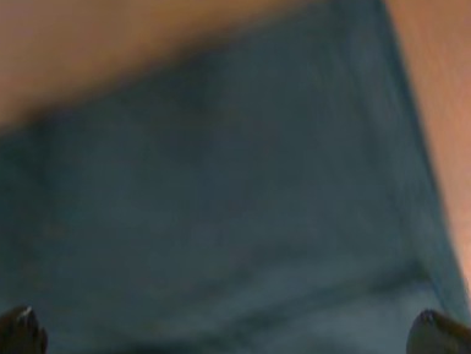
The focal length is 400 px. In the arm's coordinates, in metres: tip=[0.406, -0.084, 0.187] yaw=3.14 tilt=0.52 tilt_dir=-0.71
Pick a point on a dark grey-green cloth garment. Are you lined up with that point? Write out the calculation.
Dark grey-green cloth garment: at (202, 216)
Where the gripper would land: (339, 209)
Gap right in the picture ≈ -0.105 m
Gap up in the picture ≈ -0.014 m
Picture right, in the arm's axes = (cos(yaw), sin(yaw)) = (cos(3.14), sin(3.14)) = (-1.000, 0.002)
Picture up, in the arm's axes = (-sin(yaw), cos(yaw)) = (-0.002, -1.000)
Move = gap right × picture right + gap up × picture up = -0.105 × (-1.000, 0.002) + (-0.014) × (-0.002, -1.000) = (0.105, 0.014) m
New position = tip + move = (0.406, -0.084) + (0.105, 0.014) = (0.511, -0.070) m
Distance to move = √(0.105² + 0.014²) = 0.106 m
Lined up (within 0.02 m)? 0.106 ≥ 0.02, so no
